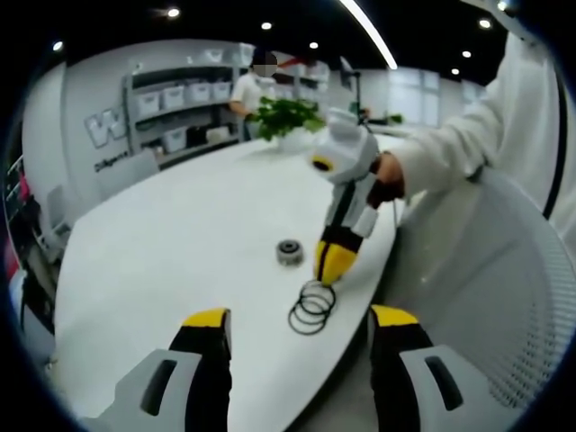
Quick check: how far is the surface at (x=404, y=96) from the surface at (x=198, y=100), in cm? 461.8
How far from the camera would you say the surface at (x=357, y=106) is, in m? 1.781
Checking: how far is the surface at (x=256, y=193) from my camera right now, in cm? 50.5
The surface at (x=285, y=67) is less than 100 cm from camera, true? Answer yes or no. no
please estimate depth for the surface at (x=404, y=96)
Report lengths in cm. 348.3
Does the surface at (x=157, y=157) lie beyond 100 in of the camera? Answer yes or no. no
